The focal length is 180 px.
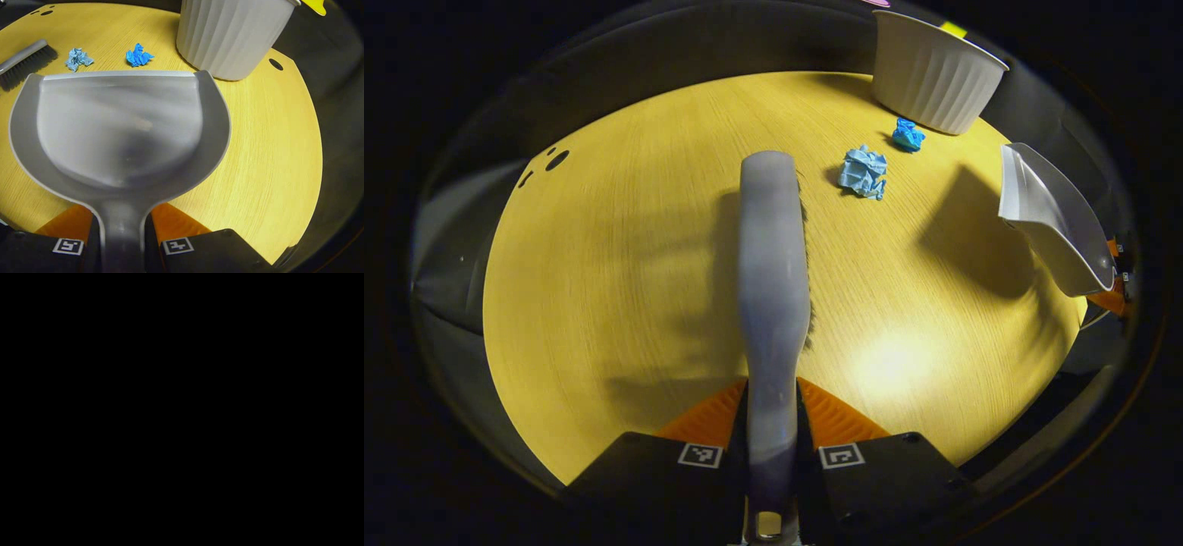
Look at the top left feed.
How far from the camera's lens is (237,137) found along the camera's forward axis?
1.052 feet

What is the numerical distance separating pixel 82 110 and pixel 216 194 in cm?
23.5

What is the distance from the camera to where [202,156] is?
0.162 m

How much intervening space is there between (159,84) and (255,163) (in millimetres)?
245

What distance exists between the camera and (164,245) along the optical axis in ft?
0.242

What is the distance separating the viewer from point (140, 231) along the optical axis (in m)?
0.094

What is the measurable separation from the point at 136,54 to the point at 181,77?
0.198m

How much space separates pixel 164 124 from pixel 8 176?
0.873ft

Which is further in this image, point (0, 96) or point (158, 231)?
point (0, 96)

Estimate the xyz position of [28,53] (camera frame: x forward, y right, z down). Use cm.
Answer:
(21.6, -31.0, -20.4)

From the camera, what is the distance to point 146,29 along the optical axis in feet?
1.361

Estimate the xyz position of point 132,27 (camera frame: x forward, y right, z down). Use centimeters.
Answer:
(40.6, -12.0, -37.0)

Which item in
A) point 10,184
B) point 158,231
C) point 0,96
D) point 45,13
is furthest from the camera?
point 45,13

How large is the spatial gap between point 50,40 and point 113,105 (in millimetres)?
421

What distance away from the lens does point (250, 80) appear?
41.8 cm

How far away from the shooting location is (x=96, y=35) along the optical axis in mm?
357

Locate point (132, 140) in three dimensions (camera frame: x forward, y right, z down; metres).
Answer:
(0.165, -0.049, 0.005)

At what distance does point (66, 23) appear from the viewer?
36.5 cm

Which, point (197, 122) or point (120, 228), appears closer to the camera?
point (120, 228)

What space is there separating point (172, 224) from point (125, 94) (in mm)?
146

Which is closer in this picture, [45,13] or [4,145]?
[4,145]

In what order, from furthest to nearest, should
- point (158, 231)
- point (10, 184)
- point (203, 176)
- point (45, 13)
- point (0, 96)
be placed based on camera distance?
point (45, 13), point (0, 96), point (10, 184), point (203, 176), point (158, 231)

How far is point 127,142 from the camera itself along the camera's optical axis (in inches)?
6.43
